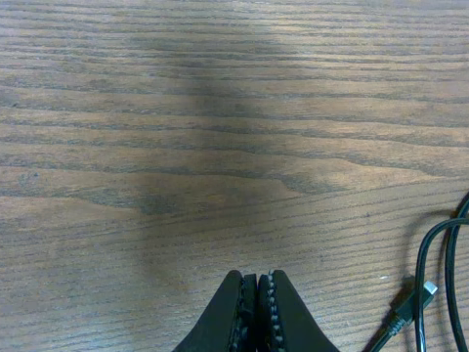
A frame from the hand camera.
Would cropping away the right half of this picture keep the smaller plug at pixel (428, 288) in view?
No

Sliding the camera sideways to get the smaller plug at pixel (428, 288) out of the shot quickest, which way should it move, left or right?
Left

